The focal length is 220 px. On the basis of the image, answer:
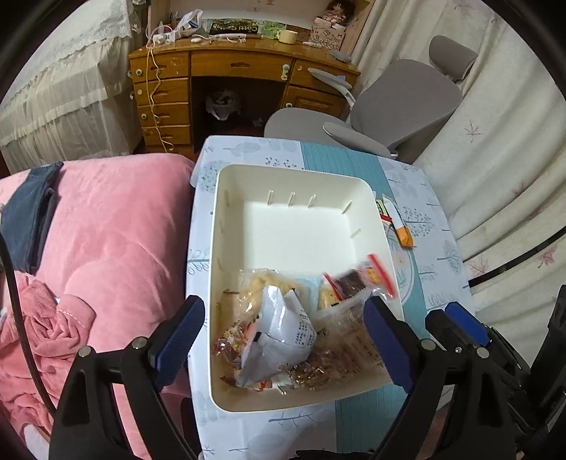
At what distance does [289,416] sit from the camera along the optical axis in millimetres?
235

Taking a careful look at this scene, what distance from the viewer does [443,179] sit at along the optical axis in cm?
53.7

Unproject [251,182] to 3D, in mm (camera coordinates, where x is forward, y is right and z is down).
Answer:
(332, -48, -91)

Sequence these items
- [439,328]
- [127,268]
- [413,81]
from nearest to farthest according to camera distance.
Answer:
[439,328] < [127,268] < [413,81]

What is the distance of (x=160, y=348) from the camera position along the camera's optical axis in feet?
0.22

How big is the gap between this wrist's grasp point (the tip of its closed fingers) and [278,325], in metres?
0.06

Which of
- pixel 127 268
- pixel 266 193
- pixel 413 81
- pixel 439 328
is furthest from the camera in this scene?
pixel 413 81

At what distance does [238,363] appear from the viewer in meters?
0.20

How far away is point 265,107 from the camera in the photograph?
1389mm

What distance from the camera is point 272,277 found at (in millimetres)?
259

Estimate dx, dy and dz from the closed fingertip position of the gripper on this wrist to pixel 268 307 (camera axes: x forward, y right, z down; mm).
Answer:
(50, -11, 22)

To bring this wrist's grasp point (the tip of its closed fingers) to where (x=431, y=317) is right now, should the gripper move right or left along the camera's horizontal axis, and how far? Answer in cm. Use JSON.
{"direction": "right", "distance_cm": 11.1}

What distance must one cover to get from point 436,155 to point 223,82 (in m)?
1.42

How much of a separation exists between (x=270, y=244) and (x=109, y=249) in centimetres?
39.4

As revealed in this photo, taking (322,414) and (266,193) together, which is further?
(266,193)

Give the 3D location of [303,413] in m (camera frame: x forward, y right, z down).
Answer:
(0.240, 0.031, 0.248)

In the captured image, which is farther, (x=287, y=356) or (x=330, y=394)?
(x=330, y=394)

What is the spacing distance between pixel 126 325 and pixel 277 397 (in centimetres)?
34.8

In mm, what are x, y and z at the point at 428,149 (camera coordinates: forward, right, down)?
(545, 477, -294)

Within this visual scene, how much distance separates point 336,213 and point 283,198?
109mm

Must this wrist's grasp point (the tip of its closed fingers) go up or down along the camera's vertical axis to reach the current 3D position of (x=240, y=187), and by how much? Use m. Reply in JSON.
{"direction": "up", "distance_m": 0.120}

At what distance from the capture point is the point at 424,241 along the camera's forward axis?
0.44m

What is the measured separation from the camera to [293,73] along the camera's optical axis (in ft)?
2.71

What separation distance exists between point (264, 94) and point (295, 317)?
5.124 feet

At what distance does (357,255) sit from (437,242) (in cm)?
27.9

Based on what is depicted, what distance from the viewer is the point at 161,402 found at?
0.157 ft

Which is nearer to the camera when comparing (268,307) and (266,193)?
(268,307)
